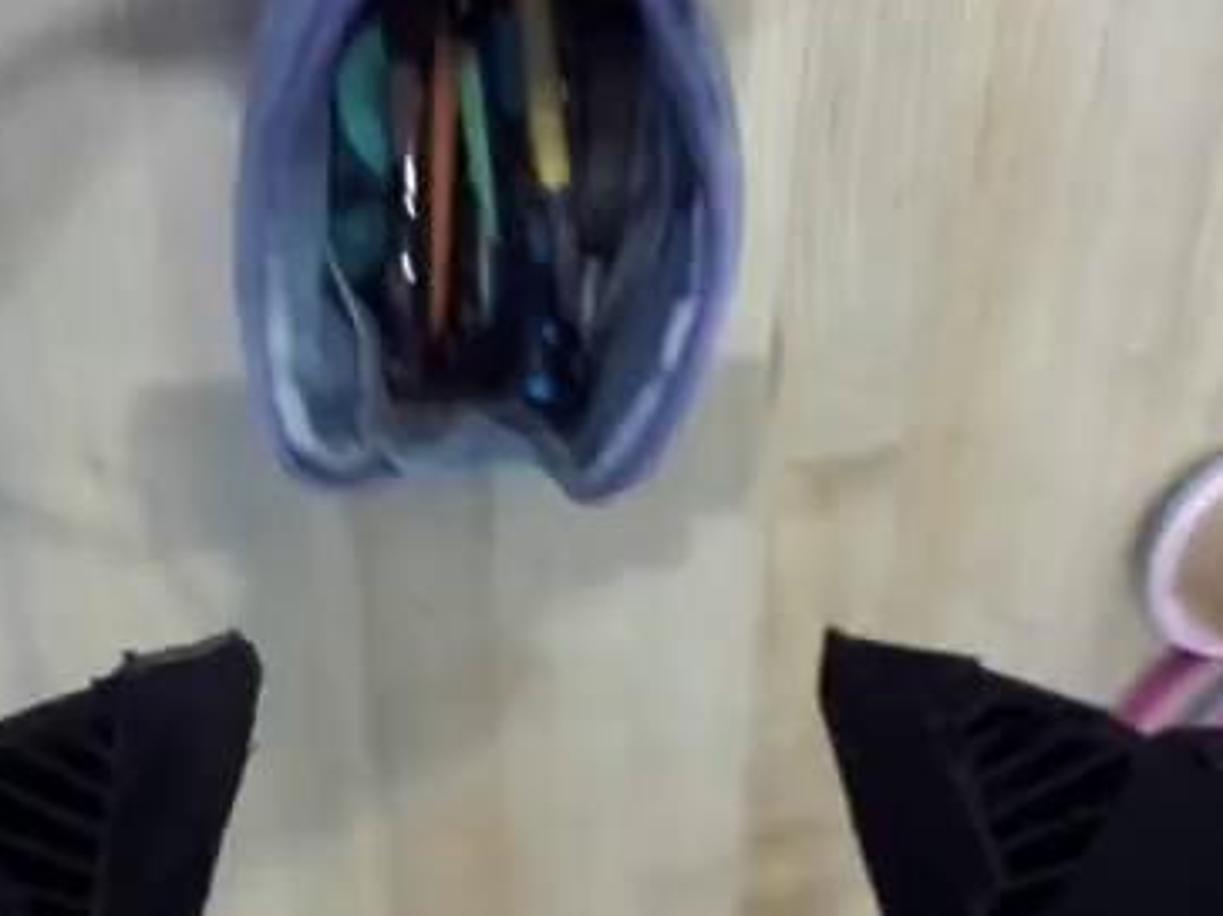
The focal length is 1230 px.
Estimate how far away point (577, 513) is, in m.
0.399
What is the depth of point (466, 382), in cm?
33.9
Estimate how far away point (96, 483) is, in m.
0.370
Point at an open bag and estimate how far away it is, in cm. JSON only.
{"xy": [486, 227], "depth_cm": 31.5}
